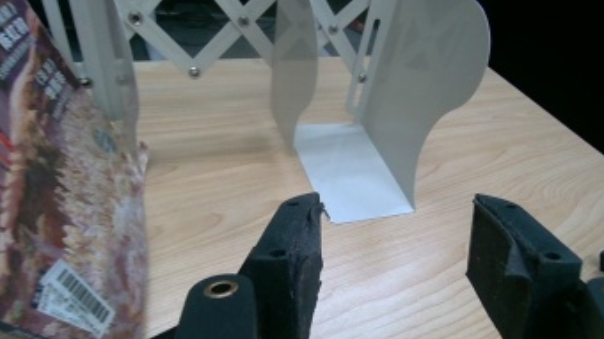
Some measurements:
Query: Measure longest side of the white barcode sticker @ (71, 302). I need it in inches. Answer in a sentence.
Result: The longest measurement of the white barcode sticker @ (71, 302) is around 1.5 in.
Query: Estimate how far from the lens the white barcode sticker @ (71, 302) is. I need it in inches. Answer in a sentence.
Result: The depth of the white barcode sticker @ (71, 302) is 7.0 in.
